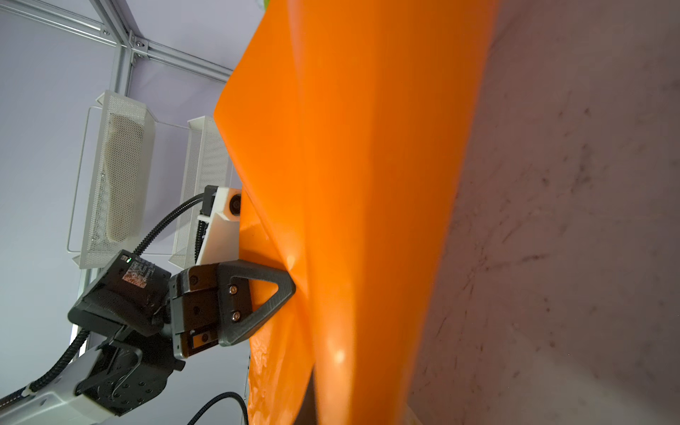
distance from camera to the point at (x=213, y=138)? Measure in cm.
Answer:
54.6 cm
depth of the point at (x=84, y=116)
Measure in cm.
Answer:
55.2 cm
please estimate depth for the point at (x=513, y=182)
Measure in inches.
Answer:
5.0 in
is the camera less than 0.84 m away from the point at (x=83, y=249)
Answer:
yes
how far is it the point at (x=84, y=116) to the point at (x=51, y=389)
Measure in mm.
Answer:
558 mm
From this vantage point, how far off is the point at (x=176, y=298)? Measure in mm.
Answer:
202 mm
